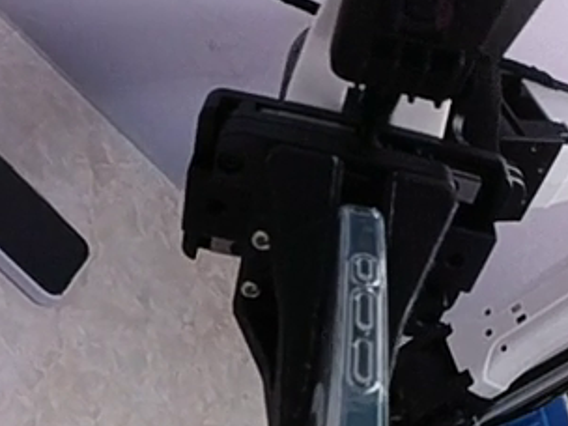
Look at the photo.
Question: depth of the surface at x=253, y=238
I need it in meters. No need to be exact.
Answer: Close to 0.20 meters.

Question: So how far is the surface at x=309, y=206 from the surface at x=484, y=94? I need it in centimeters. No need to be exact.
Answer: 11 centimeters or so.

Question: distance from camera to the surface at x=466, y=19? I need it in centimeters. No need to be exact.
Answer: Roughly 15 centimeters.

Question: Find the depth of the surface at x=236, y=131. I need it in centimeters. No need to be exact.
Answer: Its depth is about 19 centimeters.

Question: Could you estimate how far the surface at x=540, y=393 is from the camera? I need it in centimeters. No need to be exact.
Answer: 80 centimeters or so.

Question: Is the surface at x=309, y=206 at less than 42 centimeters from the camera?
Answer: yes

